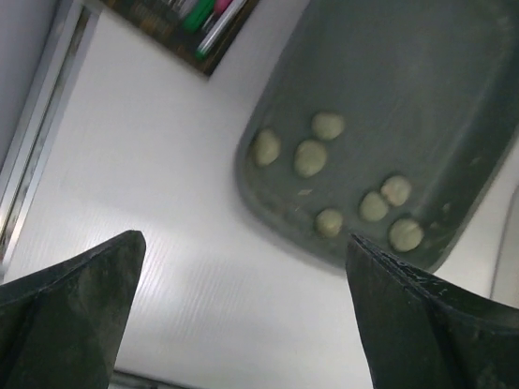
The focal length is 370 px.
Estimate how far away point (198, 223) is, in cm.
39.3
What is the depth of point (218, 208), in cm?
39.5
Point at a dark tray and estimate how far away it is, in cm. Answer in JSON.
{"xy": [432, 59], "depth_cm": 40.9}
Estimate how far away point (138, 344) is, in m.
0.404
